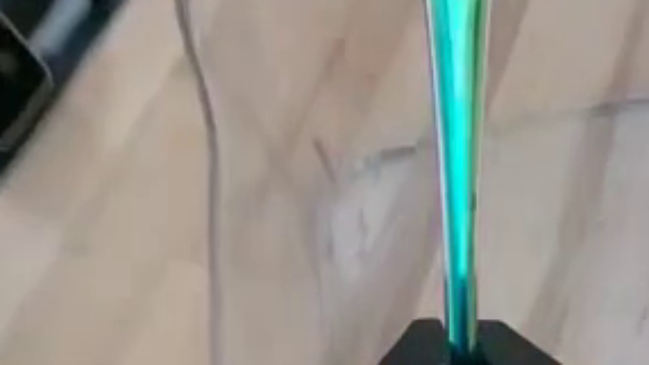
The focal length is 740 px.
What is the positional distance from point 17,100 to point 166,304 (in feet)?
0.382

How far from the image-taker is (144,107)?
0.319 meters

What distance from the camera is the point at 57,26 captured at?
13.36 inches

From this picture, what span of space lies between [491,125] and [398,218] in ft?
0.169

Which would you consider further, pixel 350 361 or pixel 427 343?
pixel 350 361

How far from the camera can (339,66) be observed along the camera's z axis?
307 millimetres

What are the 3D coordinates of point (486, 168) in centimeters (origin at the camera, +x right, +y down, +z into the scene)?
(5.9, -0.5, 26.2)

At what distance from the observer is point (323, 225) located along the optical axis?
26.4 centimetres

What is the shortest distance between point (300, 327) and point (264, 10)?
15.6cm

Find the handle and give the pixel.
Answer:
[454, 62]

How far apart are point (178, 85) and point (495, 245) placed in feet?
0.512

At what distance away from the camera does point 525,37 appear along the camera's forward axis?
0.292 m

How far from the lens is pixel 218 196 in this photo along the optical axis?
0.283 meters

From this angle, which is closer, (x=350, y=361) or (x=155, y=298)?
(x=350, y=361)

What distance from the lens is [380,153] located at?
0.277 m

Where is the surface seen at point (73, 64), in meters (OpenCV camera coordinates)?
(-0.111, -0.052, 0.341)

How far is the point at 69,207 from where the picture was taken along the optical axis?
0.975 feet

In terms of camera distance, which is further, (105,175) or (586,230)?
(105,175)
